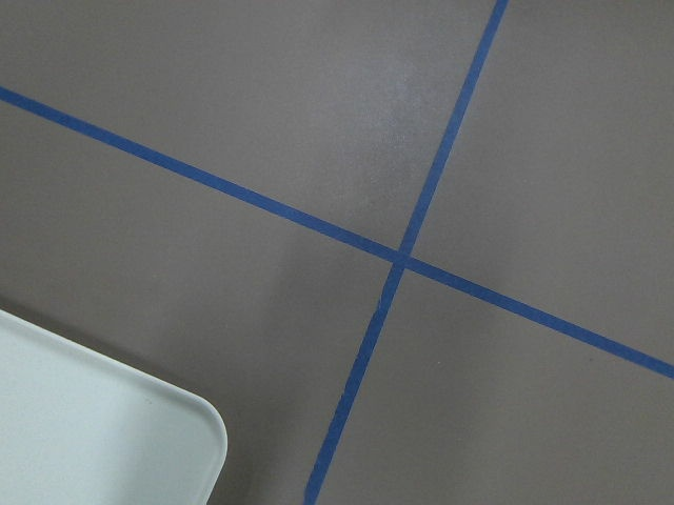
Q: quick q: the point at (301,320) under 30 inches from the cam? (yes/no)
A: Yes.
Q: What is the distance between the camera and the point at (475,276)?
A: ~38.2 centimetres.
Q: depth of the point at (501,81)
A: ~42.5 centimetres.
